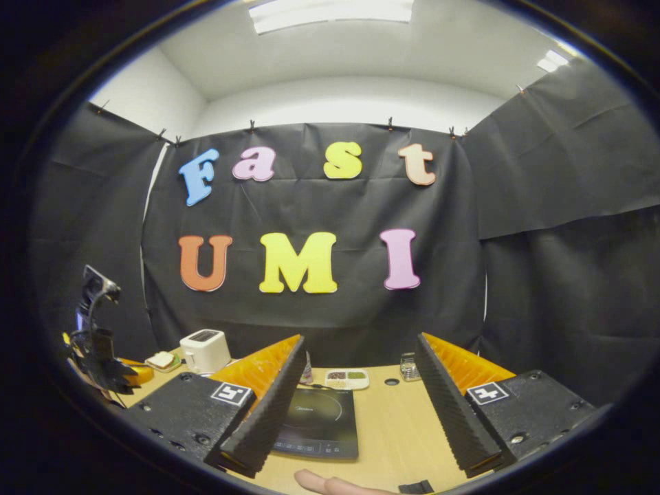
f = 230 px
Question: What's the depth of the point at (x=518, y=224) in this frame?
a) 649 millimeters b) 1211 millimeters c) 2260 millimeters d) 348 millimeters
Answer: a

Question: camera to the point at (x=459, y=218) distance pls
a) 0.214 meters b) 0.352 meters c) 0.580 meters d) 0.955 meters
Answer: d

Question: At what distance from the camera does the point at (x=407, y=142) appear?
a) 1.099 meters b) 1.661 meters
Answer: a

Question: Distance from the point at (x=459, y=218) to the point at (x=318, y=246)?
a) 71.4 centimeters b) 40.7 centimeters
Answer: a

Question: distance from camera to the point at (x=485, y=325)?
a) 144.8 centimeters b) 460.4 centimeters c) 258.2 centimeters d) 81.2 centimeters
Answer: d

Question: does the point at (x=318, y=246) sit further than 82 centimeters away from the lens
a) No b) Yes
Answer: b

